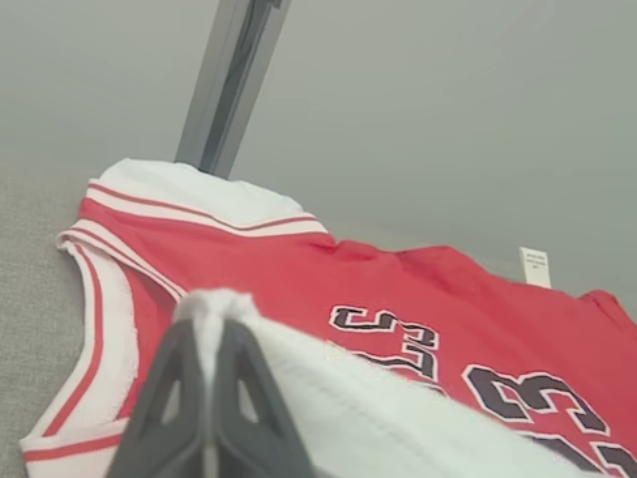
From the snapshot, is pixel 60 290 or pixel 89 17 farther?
pixel 89 17

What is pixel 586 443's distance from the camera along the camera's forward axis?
314 millimetres

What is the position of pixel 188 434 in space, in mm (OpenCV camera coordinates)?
(-16, 24, 75)

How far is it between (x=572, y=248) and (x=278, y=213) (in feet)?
2.093

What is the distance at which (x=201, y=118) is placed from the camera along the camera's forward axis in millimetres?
719

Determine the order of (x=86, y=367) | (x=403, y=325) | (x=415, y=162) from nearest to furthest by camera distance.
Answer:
1. (x=86, y=367)
2. (x=403, y=325)
3. (x=415, y=162)

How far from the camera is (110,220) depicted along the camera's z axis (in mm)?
335

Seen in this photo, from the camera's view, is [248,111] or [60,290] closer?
[60,290]

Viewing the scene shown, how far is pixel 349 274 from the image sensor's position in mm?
387

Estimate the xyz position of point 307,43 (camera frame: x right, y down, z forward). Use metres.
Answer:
(-0.014, -0.209, 0.714)

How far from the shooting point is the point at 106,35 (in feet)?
2.113

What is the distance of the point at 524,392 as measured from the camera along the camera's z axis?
341 millimetres

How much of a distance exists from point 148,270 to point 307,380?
20.2cm

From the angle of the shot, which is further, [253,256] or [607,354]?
[607,354]

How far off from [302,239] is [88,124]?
394 millimetres

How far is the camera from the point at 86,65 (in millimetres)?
652

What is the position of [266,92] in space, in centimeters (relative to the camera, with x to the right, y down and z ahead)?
(-5.9, -16.3, 72.9)

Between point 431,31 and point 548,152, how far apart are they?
8.94 inches

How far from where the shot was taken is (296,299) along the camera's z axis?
33.8 centimetres

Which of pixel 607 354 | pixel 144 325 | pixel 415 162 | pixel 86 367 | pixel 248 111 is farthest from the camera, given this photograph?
pixel 415 162

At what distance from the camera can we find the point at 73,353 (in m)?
0.241

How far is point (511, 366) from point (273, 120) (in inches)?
18.32

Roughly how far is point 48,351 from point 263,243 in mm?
162
